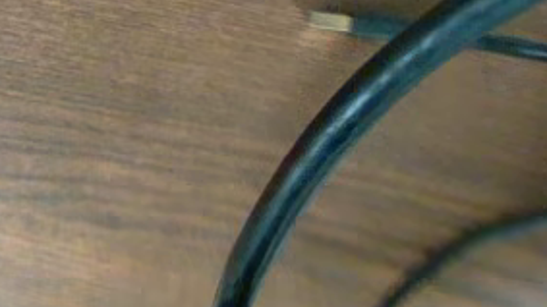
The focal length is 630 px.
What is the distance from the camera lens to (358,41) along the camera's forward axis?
210 mm

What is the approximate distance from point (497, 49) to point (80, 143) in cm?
14.3

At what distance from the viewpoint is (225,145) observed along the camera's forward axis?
20.8 cm

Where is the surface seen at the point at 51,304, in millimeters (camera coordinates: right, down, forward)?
(-74, 50, 206)

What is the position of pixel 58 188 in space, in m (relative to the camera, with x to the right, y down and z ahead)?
(-0.071, 0.011, 0.204)

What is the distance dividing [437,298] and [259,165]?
0.247 feet

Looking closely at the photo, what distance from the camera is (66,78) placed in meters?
0.202

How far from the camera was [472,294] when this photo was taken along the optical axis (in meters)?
0.218

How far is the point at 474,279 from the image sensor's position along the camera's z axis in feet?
0.715

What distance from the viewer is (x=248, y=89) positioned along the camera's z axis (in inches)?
8.18

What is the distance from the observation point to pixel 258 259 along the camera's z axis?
88 millimetres

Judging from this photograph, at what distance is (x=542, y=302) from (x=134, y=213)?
0.141m

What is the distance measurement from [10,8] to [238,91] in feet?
0.262

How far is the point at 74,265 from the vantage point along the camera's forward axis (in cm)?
20.6

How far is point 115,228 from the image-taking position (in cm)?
20.6

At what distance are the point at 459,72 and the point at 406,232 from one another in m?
0.057

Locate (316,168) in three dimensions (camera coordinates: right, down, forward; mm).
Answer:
(6, 2, 86)
